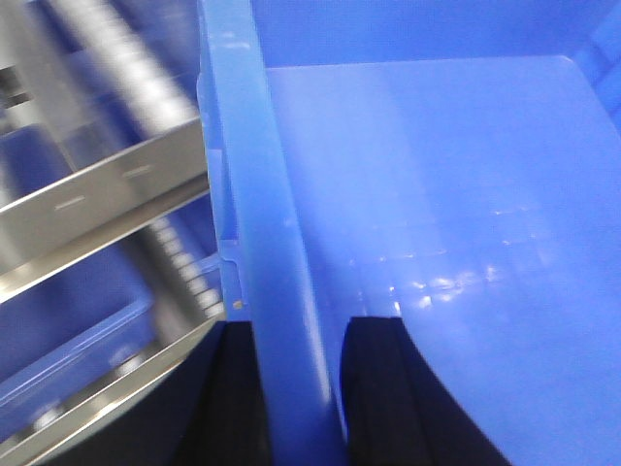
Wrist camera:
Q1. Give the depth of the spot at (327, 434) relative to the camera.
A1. It's about 9.1 centimetres away.

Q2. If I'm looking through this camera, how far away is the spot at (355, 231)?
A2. Its depth is about 30.1 centimetres.

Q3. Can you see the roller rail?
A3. yes

